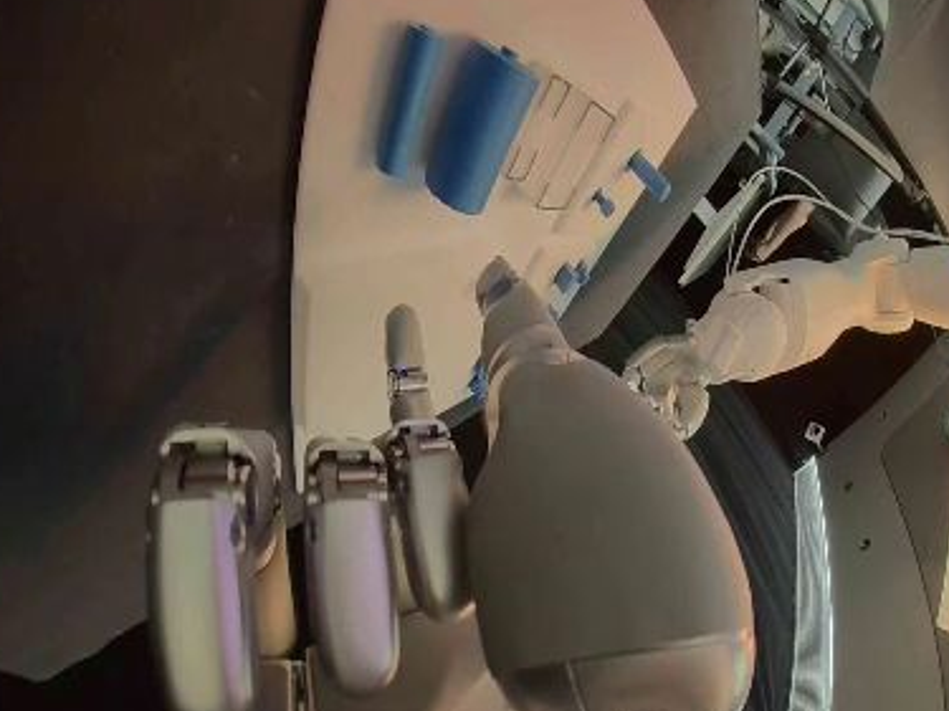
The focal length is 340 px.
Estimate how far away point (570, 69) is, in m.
0.161
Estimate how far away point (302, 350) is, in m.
0.186
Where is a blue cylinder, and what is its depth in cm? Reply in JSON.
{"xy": [489, 99], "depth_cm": 12.2}
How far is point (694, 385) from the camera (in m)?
0.395
